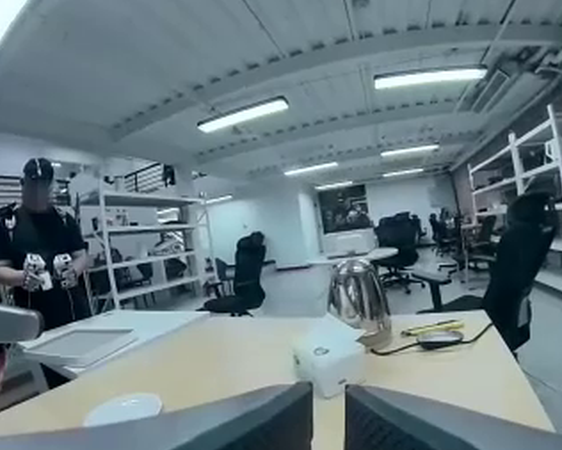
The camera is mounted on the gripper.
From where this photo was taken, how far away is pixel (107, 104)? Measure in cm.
292.7 cm
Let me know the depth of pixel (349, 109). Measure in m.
3.951 m
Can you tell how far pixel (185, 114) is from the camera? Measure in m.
3.600 m
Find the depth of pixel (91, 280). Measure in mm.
3092 mm
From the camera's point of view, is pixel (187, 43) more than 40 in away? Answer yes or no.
yes
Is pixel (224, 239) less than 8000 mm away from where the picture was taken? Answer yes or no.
yes
